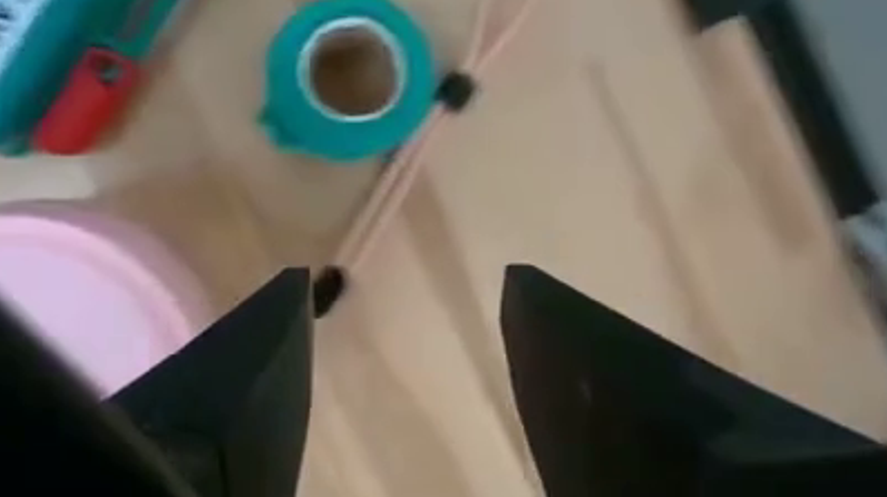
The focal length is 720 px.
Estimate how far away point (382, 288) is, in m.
0.26
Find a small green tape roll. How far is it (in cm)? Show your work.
Location: (342, 32)
Endpoints: (269, 67), (433, 84)
Size in pixels = sqrt((433 - 269)**2 + (84 - 67)**2) = 165 px
Actual size ~ 4.7 cm
Distance from the camera = focal length * actual size / size in pixels = 720 * 4.7 / 165 = 20.5 cm
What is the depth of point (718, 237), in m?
0.26
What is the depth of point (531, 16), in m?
0.26
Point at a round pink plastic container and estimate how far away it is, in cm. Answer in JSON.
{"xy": [85, 277], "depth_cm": 17.0}
